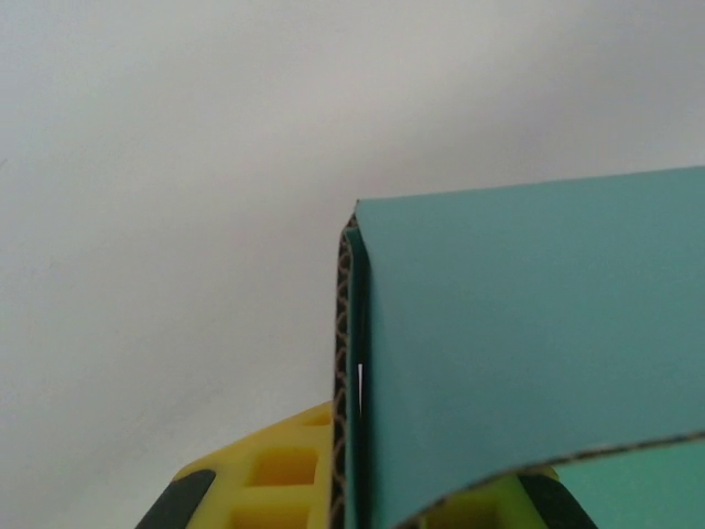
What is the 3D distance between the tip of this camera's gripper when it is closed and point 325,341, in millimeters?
113

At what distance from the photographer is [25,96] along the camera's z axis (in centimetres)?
24.2

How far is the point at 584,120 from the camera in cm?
23.3

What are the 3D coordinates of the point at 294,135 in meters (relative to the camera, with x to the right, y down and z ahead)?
(-0.029, -0.070, 0.233)

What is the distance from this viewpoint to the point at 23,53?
249 mm

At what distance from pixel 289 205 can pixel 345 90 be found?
0.074 meters

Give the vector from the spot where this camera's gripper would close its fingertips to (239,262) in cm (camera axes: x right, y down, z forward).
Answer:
(-5.6, -3.5, 12.3)

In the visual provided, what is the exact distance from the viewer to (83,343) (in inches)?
8.13

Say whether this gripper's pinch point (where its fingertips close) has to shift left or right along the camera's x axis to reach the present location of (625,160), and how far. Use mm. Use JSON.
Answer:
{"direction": "right", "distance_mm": 144}

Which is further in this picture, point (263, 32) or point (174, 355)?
point (263, 32)

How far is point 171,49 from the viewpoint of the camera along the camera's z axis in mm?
249

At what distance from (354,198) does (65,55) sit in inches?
7.52

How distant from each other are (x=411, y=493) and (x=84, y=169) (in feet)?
0.796

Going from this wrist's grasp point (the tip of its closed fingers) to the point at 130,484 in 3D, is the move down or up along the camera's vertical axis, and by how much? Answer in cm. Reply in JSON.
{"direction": "down", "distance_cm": 6.3}

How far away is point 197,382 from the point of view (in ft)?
0.660

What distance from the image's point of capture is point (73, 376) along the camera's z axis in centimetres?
20.3

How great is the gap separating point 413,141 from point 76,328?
19.5 cm

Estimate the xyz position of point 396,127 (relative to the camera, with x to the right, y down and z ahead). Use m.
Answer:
(0.026, -0.074, 0.233)

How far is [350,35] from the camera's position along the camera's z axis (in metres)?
0.249

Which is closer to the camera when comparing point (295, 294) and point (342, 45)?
point (295, 294)

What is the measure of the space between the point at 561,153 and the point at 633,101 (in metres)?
0.054

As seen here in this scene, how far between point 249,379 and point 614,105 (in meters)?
0.241

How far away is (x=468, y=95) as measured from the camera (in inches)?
9.37

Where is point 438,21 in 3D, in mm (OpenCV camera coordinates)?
(53, -142, 251)

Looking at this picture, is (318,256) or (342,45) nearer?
(318,256)
